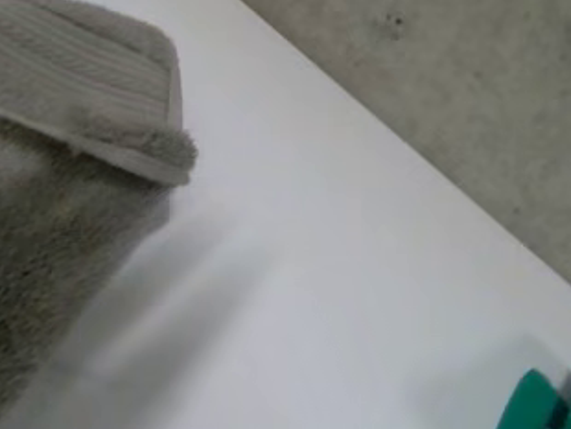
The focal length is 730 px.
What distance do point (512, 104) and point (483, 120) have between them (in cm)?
2.7

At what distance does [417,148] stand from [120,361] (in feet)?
1.581

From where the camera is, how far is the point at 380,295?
414mm

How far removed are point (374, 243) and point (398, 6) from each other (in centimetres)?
27.9

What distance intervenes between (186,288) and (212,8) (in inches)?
14.55

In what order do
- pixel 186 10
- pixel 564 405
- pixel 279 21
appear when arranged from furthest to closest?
1. pixel 279 21
2. pixel 186 10
3. pixel 564 405

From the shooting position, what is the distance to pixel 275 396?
0.956 feet

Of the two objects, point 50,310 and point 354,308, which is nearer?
point 50,310

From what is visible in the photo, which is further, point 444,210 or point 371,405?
point 444,210

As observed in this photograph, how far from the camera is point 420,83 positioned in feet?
2.179

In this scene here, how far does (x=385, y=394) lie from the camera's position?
0.345m

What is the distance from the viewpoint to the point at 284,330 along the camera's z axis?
0.328 metres

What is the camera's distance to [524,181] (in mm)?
667

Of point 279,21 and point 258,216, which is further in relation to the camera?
point 279,21

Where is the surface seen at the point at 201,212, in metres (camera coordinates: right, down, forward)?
(-0.041, -0.001, 0.351)

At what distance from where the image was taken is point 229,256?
33.9 cm

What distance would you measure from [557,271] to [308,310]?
1.309 ft

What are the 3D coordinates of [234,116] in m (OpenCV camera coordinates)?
(-0.032, -0.062, 0.460)

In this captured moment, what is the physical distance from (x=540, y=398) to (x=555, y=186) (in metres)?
0.272

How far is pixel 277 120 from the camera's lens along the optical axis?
502 mm

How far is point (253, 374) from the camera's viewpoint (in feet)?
0.957

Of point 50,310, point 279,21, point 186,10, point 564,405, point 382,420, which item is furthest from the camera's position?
point 279,21

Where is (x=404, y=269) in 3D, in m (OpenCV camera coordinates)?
(0.070, 0.033, 0.462)
